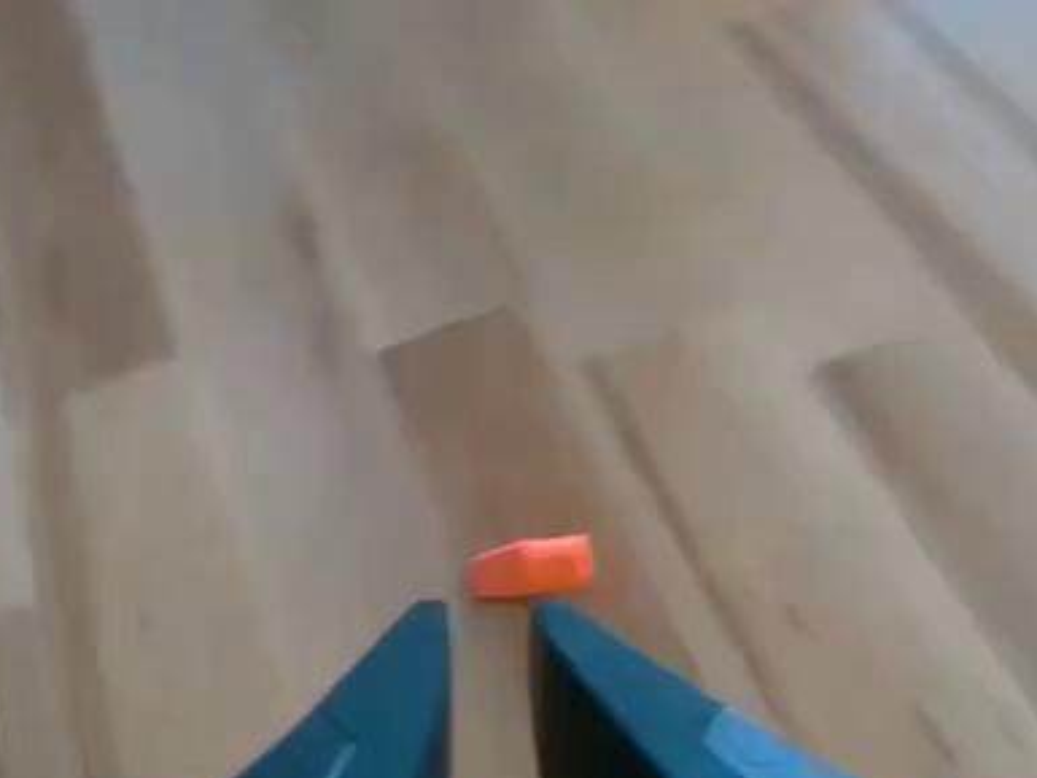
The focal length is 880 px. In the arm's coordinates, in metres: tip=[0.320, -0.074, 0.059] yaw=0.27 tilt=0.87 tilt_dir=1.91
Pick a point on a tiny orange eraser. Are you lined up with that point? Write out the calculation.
Tiny orange eraser: at (531, 566)
Going straight down, the gripper lands at: (498, 749)
Gap right in the picture: about 0.009 m
Gap up in the picture: about 0.036 m
Picture right, in the arm's axes = (cos(yaw), sin(yaw)) = (cos(0.27), sin(0.27)) = (0.964, 0.267)
Picture up, in the arm's axes = (-sin(yaw), cos(yaw)) = (-0.267, 0.964)
Move = gap right * picture right + gap up * picture up = 0.009 * (0.964, 0.267) + 0.036 * (-0.267, 0.964) = (-0.001, 0.037) m
Goal = tip + move = (0.320, -0.074) + (-0.001, 0.037) = (0.319, -0.037) m
Length of the move = sqrt((-0.001)^2 + 0.037^2) = 0.037 m
Lined up (within 0.02 m)? 0.037 >= 0.02, so no
